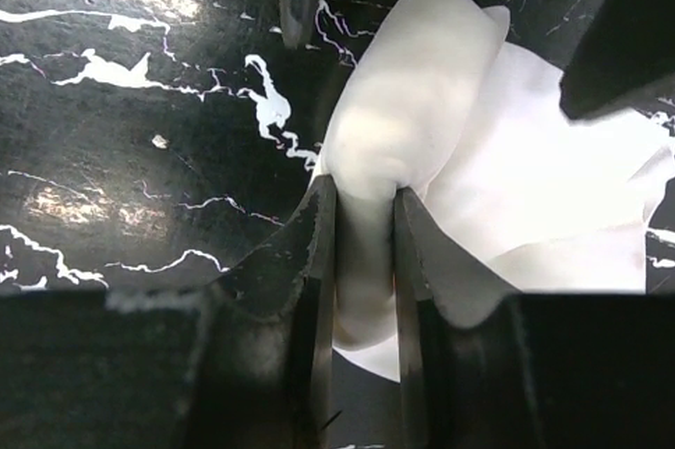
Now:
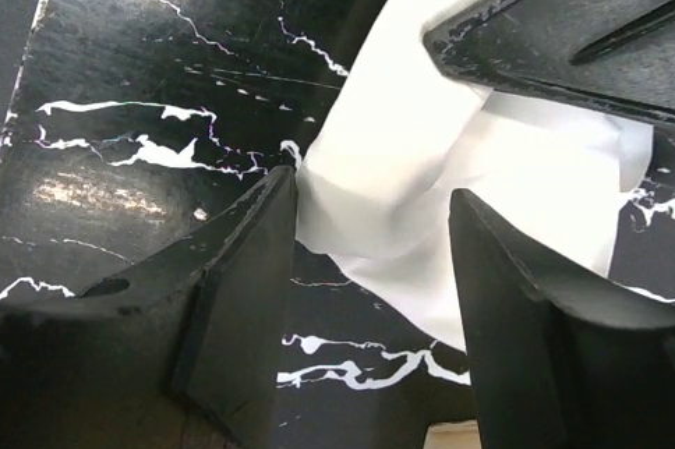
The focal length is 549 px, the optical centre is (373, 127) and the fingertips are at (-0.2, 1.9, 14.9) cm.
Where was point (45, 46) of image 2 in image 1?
out of view
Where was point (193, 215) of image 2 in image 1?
[151, 143]
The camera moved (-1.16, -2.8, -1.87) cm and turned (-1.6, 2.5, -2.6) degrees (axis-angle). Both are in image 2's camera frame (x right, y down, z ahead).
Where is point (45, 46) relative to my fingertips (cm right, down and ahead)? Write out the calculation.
In image 1: out of view, so can't triangulate
Depth ≈ 13.4 cm
Right of the camera = (x − centre x) × depth ÷ focal length = (45 − 373) × 13.4 ÷ 549 = -8.0 cm
Down from the camera = (y − centre y) × depth ÷ focal length = (46 − 127) × 13.4 ÷ 549 = -2.0 cm
From the fingertips = (right, down, depth) − fingertips = (-8.0, -2.0, 13.4) − (-0.2, 1.9, 14.9) = (-7.8, -3.9, -1.5) cm
Between the fingers? no
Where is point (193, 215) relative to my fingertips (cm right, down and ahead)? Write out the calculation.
In image 1: (151, 143)
Lens distortion: small
With the camera's turn undone = (151, 143) rotated by (1.6, -2.5, 2.6) degrees = (122, 117)
Parallax in y = 117 − 215 = -98 px
Pixels from centre = 117 − 127 = -10 px
Depth = (focal length × move down − pixels from centre × move ahead) ÷ parallax = (549 × (-2.8) − (-10) × (-1.87)) ÷ (-98) = (-1537.2 − 18.7) ÷ (-98) = -1555.9 ÷ (-98) = 15.9 cm
Right of the camera = (x − centre x) × depth ÷ focal length = (193 − 373) × 15.9 ÷ 549 = -5.2 cm
Down from the camera = (y − centre y) × depth ÷ focal length = (215 − 127) × 15.9 ÷ 549 = 2.5 cm
From the fingertips = (right, down, depth) − fingertips = (-5.2, 2.5, 15.9) − (-0.2, 1.9, 14.9) = (-5.0, 0.6, 1.0) cm
Between the fingers? no
